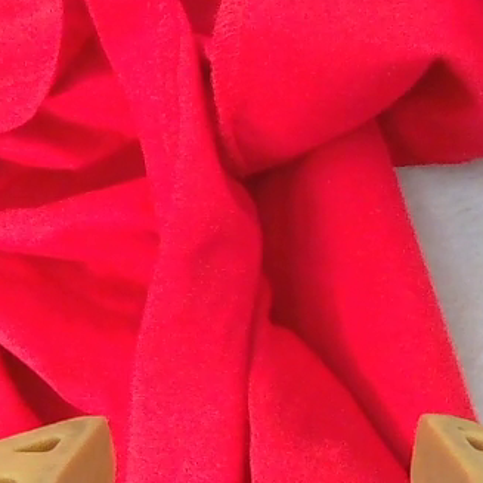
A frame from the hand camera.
In the gripper frame, the vertical correction needed to align with the red fabric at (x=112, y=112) is 0.027 m up.
The red fabric appears at a camera distance of 0.172 m.
Relative to the end effector, the red fabric falls on the left.
